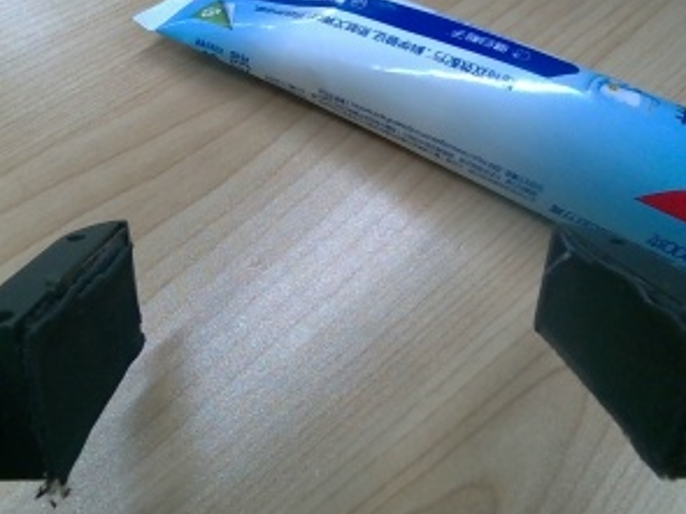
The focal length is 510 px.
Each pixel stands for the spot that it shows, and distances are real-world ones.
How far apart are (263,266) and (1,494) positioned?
0.076 meters

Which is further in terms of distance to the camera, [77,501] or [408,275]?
[408,275]

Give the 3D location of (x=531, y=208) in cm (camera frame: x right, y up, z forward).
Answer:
(5.0, 1.3, 13.9)

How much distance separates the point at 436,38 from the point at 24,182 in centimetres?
11.8

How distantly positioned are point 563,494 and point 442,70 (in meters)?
0.104

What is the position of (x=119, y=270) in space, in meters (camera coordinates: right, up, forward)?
(-0.040, -0.002, 0.086)

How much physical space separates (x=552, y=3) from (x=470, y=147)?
10.2 centimetres

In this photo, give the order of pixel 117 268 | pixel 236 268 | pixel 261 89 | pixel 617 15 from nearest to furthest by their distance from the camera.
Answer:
1. pixel 117 268
2. pixel 236 268
3. pixel 261 89
4. pixel 617 15

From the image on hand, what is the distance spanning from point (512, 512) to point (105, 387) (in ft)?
0.294

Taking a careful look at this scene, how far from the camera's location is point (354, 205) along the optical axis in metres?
0.144

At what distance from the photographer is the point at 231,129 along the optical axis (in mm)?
150

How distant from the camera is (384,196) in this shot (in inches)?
5.76

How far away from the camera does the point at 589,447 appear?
122 mm

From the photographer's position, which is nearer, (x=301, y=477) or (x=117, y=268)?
(x=117, y=268)

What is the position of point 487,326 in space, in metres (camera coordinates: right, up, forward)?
(0.037, -0.018, 0.132)

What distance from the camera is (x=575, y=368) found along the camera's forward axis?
0.093 metres

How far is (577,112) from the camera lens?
4.81 inches

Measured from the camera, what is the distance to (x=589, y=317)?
0.088 m

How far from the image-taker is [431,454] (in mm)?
116

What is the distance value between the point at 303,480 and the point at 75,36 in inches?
6.08

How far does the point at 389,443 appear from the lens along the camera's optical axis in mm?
116

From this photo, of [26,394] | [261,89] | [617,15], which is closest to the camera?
[26,394]

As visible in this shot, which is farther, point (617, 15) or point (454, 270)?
point (617, 15)
